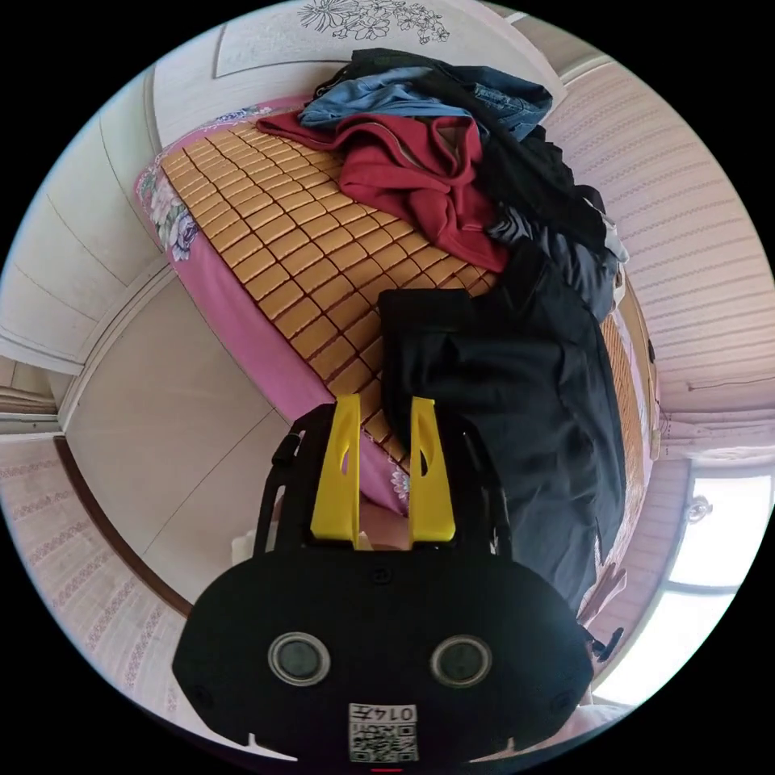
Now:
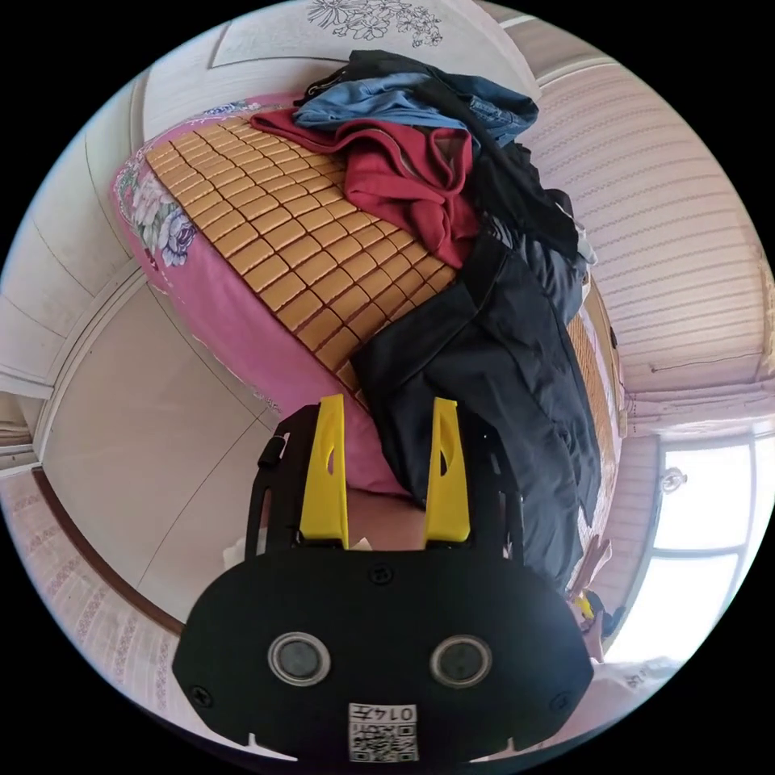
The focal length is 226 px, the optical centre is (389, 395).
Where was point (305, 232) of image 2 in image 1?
[295, 225]
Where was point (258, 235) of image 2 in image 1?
[250, 230]
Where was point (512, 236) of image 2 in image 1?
[532, 228]
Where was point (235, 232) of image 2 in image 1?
[230, 229]
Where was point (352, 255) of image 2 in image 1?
[341, 245]
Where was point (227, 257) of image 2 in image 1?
[221, 252]
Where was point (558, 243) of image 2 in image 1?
[583, 236]
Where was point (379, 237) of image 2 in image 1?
[373, 228]
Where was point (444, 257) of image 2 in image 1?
[446, 246]
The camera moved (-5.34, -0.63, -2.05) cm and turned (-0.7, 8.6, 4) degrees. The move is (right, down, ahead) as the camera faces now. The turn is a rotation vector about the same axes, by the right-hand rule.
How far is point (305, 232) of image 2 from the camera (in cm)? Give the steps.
Match in image 1: (295, 225)
Lens distortion: too large to triangulate
Estimated depth: about 19.1 cm
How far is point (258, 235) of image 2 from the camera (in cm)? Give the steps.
Match in image 1: (250, 230)
Lens distortion: too large to triangulate
Estimated depth: about 16.7 cm
